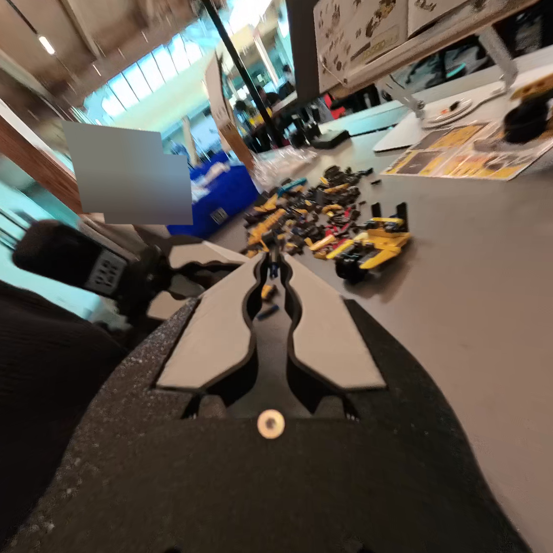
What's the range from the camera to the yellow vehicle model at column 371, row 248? 25.2 cm.
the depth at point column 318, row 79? 46.1 cm.
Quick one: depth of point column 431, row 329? 18.5 cm.
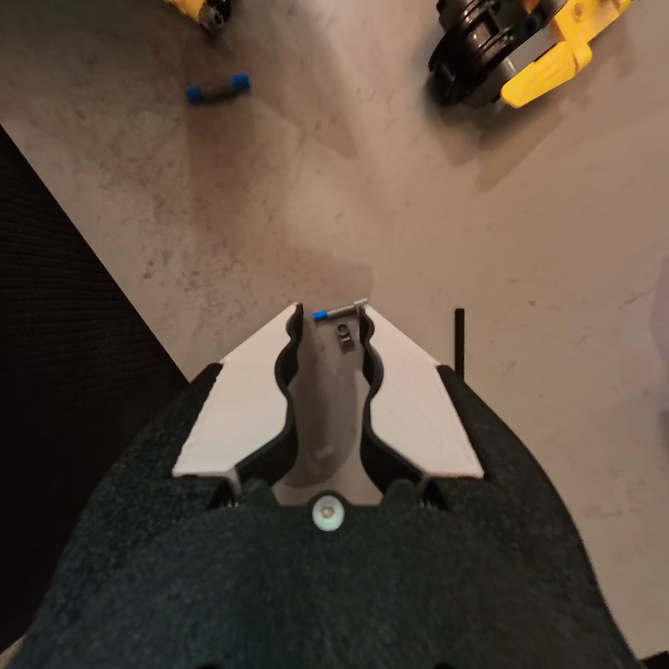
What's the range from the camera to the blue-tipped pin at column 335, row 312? 16.1 cm.
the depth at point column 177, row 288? 16.4 cm.
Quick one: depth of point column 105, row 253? 16.0 cm.
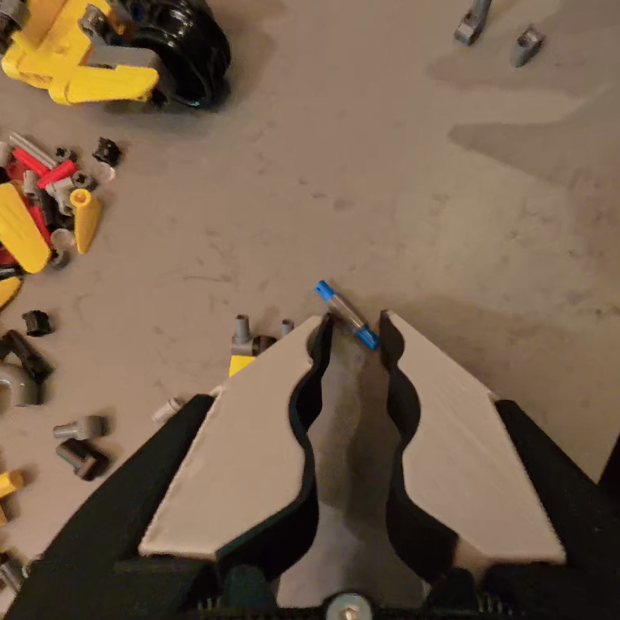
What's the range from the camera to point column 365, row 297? 15.7 cm.
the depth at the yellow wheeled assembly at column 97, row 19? 17.0 cm.
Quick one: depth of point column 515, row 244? 15.7 cm.
